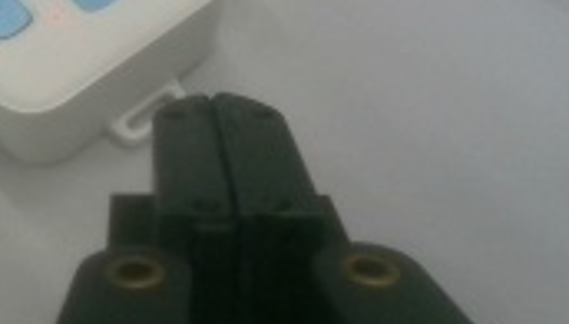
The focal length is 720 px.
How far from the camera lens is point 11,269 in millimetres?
167

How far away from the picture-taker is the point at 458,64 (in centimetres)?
22.0

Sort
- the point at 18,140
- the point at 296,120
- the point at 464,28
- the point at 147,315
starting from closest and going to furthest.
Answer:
the point at 147,315 → the point at 18,140 → the point at 296,120 → the point at 464,28

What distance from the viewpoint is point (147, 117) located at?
0.189 metres

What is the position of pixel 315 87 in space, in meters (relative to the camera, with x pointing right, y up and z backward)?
(0.008, 0.021, -0.207)

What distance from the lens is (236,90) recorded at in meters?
0.202

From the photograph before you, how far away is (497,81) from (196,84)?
0.285 ft

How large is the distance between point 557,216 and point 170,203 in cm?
14.6

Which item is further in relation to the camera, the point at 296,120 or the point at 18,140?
the point at 296,120

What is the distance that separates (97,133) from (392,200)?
7.8 centimetres

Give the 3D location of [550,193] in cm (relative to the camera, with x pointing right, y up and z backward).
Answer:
(6.8, -0.8, -20.7)

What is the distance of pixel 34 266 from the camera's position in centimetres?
16.9

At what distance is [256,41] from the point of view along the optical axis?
0.692ft

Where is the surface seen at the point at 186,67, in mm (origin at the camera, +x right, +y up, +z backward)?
(-27, 26, -197)

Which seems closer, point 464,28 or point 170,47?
point 170,47

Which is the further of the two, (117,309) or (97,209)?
(97,209)

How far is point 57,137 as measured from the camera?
0.557ft

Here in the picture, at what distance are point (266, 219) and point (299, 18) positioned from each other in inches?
5.67

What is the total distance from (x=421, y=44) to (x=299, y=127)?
49 millimetres

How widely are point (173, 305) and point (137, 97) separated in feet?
0.407

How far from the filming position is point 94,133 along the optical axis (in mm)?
181

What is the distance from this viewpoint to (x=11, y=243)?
17.0cm

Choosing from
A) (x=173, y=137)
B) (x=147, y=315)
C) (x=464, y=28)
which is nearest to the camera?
(x=147, y=315)
